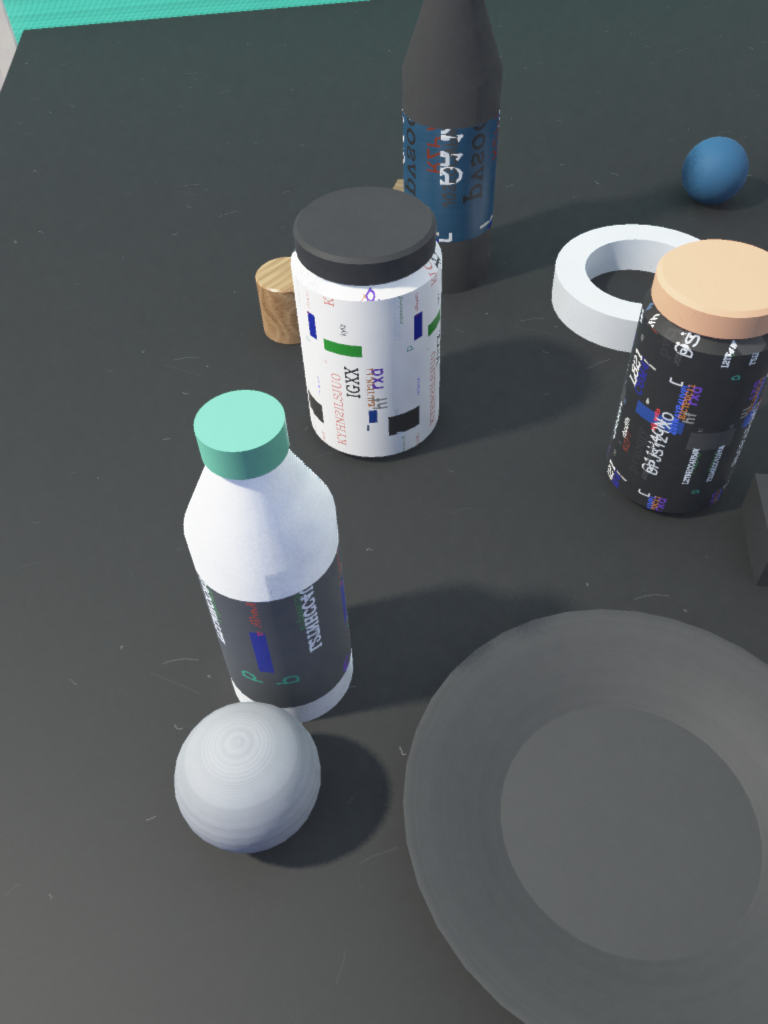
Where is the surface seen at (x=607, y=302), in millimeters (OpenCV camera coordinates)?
(142, -133, 542)

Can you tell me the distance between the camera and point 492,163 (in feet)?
1.770

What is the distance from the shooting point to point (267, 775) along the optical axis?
311 mm

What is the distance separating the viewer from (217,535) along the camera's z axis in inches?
11.67

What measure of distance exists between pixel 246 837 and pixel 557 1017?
4.81 inches

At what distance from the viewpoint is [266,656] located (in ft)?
1.112

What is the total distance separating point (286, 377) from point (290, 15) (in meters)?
0.629

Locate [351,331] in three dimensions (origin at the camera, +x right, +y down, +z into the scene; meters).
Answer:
(-0.016, -0.088, 0.419)

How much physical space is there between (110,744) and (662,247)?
47.1 cm

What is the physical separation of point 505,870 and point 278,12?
0.959 m

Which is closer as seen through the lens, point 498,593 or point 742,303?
point 742,303

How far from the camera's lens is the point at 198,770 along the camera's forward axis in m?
0.314

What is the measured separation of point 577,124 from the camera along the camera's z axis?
2.486ft

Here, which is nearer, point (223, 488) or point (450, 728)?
point (223, 488)

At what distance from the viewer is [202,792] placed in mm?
311

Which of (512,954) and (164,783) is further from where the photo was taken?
(164,783)

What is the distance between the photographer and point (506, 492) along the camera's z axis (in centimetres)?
46.9
